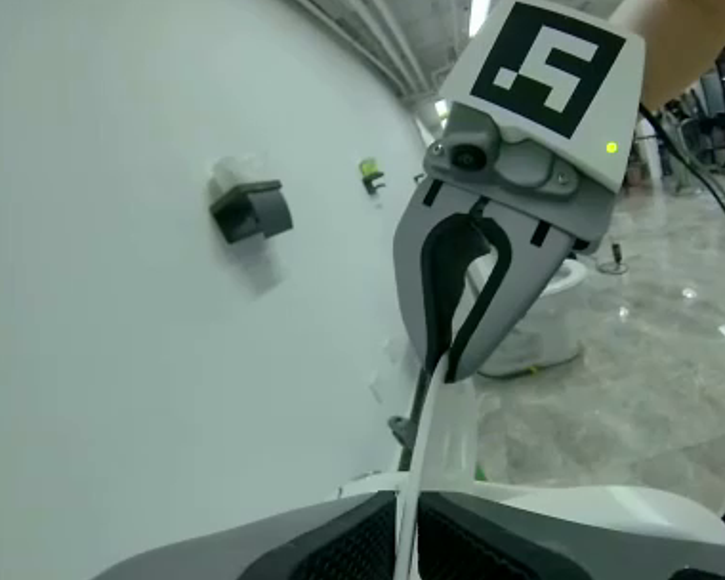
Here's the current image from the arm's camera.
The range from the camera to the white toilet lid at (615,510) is 0.243 metres.
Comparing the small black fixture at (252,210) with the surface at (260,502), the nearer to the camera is the surface at (260,502).
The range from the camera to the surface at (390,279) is 1.540 metres.
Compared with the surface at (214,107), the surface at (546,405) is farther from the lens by 0.193 metres.
